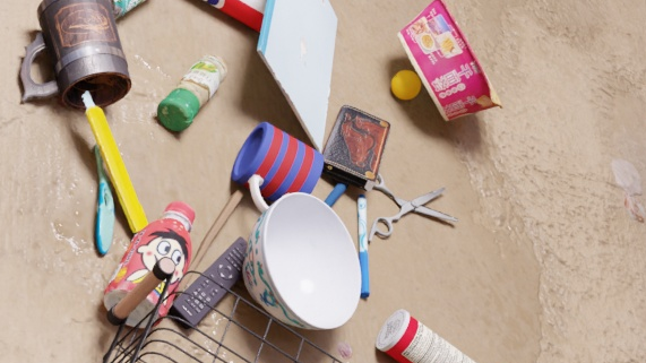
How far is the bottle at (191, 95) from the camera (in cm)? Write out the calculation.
Edge pixels: (221, 60), (163, 127)
Real size across the view ≈ 10.0 cm
Size in the image = √((221 - 163)² + (127 - 60)²) = 89 px
Focal length ≈ 1040 px
Distance = focal length × real size / size in the image = 1040 × 10.0 / 89 = 116.9 cm
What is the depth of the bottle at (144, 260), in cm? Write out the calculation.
Edge pixels: (187, 204), (126, 324)
Real size across the view ≈ 13.2 cm
Size in the image = √((187 - 126)² + (324 - 204)²) = 135 px
Distance = focal length × real size / size in the image = 1040 × 13.2 / 135 = 101.7 cm
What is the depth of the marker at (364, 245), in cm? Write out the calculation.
Edge pixels: (361, 193), (364, 298)
Real size across the view ≈ 12.3 cm
Size in the image = √((364 - 361)² + (298 - 193)²) = 105 px
Distance = focal length × real size / size in the image = 1040 × 12.3 / 105 = 121.8 cm
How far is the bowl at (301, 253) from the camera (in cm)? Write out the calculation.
Edge pixels: (301, 192), (301, 328)
Real size across the view ≈ 14.2 cm
Size in the image = 328 - 192 = 136 px
Distance = focal length × real size / size in the image = 1040 × 14.2 / 136 = 108.6 cm
